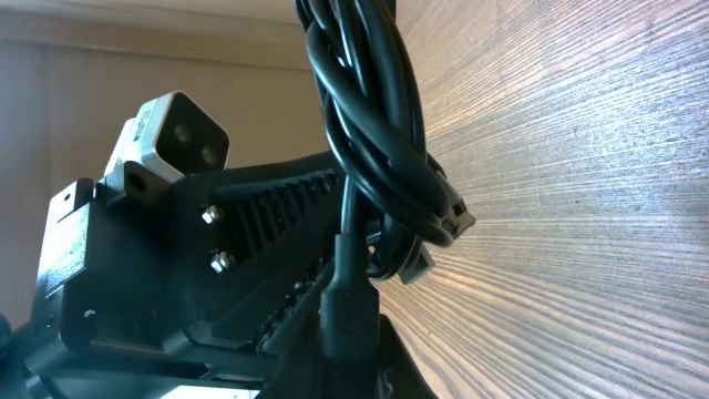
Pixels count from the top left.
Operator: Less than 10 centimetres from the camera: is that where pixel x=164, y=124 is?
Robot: Nope
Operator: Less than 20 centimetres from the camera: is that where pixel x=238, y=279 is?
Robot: Yep
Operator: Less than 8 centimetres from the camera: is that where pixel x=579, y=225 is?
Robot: Nope
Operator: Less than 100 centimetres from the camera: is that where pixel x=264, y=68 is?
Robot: Yep
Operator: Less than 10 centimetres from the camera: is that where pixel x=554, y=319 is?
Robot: Nope
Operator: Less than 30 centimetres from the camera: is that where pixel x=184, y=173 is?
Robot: Yep
